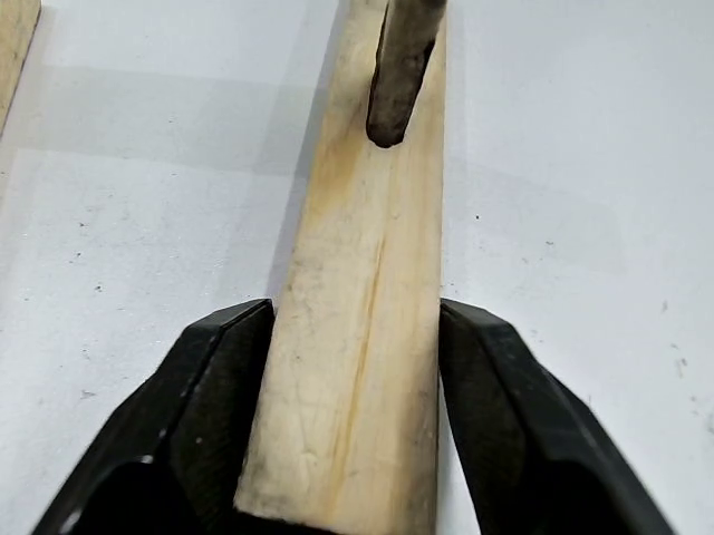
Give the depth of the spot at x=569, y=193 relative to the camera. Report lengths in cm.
About 12.8 cm
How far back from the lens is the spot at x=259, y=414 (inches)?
About 3.0 in
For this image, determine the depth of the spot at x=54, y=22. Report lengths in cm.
About 13.6 cm
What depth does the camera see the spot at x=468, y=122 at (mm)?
About 134 mm
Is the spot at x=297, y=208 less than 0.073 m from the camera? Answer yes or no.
No
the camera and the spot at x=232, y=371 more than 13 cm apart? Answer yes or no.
No
